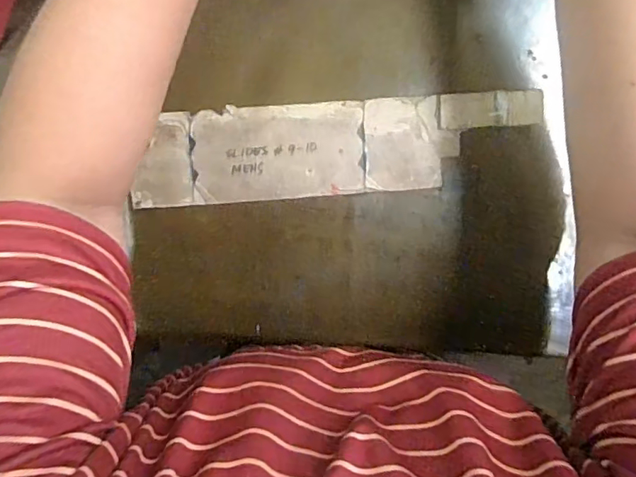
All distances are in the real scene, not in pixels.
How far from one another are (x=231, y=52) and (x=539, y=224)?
284 millimetres

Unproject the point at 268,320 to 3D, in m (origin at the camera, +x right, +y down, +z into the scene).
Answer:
(-0.042, 0.069, 0.435)

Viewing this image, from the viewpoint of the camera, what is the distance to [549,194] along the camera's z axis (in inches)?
16.70

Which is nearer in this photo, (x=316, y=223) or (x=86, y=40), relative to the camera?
(x=86, y=40)

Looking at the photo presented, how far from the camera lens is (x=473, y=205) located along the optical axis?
42.9cm

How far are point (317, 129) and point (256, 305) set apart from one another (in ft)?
0.50

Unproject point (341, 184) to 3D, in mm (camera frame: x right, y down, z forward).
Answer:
(19, -44, 421)

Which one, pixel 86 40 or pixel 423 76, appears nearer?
pixel 86 40

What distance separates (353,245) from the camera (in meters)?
0.43

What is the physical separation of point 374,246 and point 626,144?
0.644ft

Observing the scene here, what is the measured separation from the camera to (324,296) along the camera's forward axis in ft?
1.42

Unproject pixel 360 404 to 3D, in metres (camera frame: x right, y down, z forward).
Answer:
(0.025, 0.100, 0.312)

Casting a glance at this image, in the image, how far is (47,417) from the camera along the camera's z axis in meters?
0.23

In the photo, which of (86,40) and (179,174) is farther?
(179,174)

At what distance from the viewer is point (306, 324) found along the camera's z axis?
433mm

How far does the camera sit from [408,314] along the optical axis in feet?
1.42

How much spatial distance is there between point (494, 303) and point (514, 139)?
0.444ft

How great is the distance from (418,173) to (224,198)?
15.8 centimetres

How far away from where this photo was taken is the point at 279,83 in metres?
0.42

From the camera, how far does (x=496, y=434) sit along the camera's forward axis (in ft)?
0.95

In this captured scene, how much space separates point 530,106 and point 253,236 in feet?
0.80
